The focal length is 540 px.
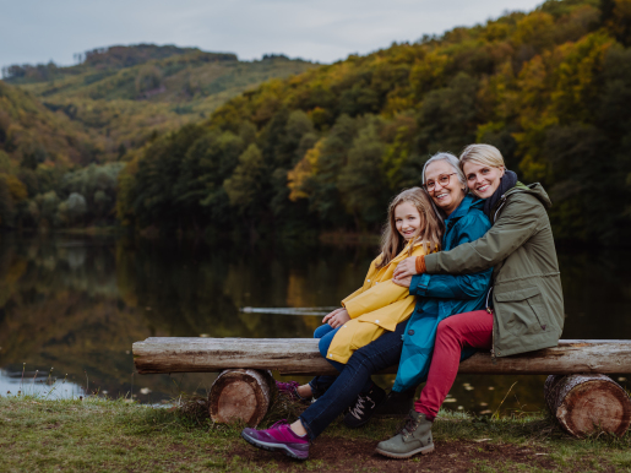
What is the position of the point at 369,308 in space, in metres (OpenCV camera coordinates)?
(0.39, 0.52, 3.93)

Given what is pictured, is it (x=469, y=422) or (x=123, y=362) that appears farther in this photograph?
(x=123, y=362)

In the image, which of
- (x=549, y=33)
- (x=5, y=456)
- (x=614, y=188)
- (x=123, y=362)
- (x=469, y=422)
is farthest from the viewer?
(x=549, y=33)

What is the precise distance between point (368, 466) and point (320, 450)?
1.35ft

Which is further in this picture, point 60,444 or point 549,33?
point 549,33

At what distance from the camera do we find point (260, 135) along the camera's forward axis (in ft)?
239

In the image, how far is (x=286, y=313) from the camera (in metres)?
13.9

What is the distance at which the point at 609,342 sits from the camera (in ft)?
13.4

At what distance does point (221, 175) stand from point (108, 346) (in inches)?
2426

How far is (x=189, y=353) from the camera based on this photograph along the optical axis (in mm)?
4103

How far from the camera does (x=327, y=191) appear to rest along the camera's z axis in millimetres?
53965

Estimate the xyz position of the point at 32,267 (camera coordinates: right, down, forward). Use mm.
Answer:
(-13616, 1503, 26374)

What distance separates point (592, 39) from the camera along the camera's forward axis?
33265mm

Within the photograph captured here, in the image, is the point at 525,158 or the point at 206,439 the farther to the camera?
the point at 525,158

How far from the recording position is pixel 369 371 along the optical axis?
12.3 feet

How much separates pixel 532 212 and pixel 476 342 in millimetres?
989

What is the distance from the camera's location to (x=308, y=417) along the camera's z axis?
142 inches

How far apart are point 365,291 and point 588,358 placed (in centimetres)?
172

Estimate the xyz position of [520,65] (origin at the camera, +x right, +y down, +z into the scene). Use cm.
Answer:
(1774, -1482, 4673)

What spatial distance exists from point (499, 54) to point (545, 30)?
4.99 metres

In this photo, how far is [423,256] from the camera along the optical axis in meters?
3.81

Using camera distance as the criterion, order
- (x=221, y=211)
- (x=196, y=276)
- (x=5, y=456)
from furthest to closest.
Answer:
(x=221, y=211)
(x=196, y=276)
(x=5, y=456)

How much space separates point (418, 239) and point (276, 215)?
5906cm
